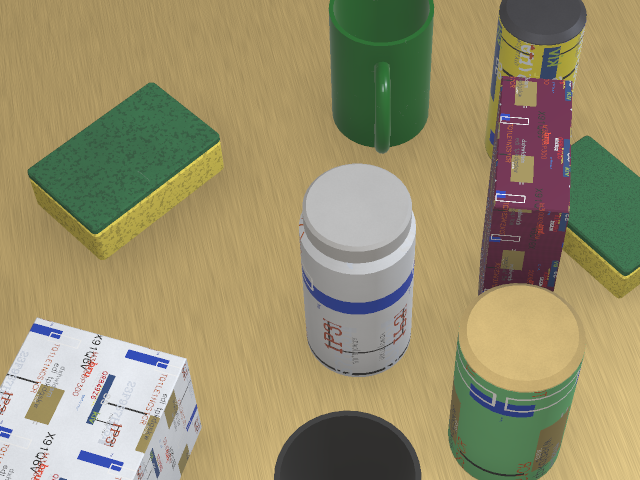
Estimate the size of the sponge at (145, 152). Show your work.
Real size ≈ 11.6 cm
Edge pixels: (57, 221), (195, 115)
Size in the image = √((195 − 57)² + (221 − 115)²) = 174 px
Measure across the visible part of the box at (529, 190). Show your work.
Real size ≈ 11.1 cm
Edge pixels: (519, 282), (543, 79)
Size in the image = √((543 − 519)² + (282 − 79)²) = 204 px
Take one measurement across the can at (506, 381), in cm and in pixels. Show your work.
Real size ≈ 6.3 cm
Edge pixels: (454, 376), (574, 389)
Size in the image = √((574 − 454)² + (389 − 376)²) = 121 px
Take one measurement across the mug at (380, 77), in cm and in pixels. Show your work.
Real size ≈ 6.6 cm
Edge pixels: (331, 77), (430, 77)
Size in the image = 430 − 331 = 99 px
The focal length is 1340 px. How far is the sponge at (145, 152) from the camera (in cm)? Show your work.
Depth = focal length × real size / size in the image = 1340 × 11.6 / 174 = 89.3 cm
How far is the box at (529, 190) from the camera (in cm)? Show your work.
Depth = focal length × real size / size in the image = 1340 × 11.1 / 204 = 72.9 cm
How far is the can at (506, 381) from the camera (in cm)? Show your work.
Depth = focal length × real size / size in the image = 1340 × 6.3 / 121 = 69.8 cm
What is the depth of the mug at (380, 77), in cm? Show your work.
Depth = focal length × real size / size in the image = 1340 × 6.6 / 99 = 89.3 cm
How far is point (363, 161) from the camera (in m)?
0.921
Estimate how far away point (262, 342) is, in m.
0.840
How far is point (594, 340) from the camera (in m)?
0.834
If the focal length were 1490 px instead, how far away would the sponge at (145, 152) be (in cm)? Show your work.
Depth = focal length × real size / size in the image = 1490 × 11.6 / 174 = 99.3 cm
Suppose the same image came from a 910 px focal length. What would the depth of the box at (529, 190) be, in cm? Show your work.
Depth = focal length × real size / size in the image = 910 × 11.1 / 204 = 49.5 cm
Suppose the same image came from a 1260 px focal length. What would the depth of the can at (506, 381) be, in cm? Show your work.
Depth = focal length × real size / size in the image = 1260 × 6.3 / 121 = 65.6 cm
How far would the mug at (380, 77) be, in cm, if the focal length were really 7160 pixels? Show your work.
Depth = focal length × real size / size in the image = 7160 × 6.6 / 99 = 477.3 cm
